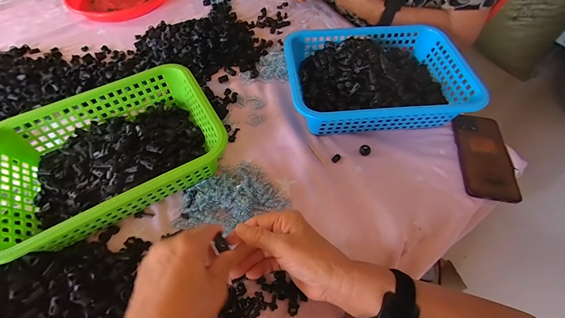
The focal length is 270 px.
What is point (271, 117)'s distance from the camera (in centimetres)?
47.6

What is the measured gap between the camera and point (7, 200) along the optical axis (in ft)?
1.119

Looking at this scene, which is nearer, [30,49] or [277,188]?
[277,188]

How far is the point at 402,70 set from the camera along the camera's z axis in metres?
0.480

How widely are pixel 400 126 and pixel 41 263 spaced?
1.764 ft

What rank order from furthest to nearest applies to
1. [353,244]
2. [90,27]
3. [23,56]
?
[90,27], [23,56], [353,244]

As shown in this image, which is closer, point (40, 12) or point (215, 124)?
point (215, 124)

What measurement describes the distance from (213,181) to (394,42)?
43.4cm

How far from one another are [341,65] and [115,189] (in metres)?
0.406

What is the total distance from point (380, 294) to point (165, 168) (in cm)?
31.7

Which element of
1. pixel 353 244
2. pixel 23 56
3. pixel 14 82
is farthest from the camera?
pixel 23 56

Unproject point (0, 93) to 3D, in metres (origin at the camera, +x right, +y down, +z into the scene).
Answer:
(-0.502, -0.116, 0.472)

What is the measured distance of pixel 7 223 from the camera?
12.77 inches

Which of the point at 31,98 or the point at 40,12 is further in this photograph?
the point at 40,12

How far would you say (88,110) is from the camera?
16.31 inches

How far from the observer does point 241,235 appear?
28.5cm

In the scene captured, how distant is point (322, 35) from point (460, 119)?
28.9 centimetres

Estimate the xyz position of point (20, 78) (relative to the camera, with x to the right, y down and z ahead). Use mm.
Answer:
(-477, -147, 483)

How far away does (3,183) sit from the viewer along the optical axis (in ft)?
1.150

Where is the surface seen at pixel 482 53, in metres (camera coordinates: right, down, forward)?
(1.045, -0.549, 1.384)

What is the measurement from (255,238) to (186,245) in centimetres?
7.5

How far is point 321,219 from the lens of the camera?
382mm

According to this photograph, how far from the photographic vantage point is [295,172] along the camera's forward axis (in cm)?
41.6
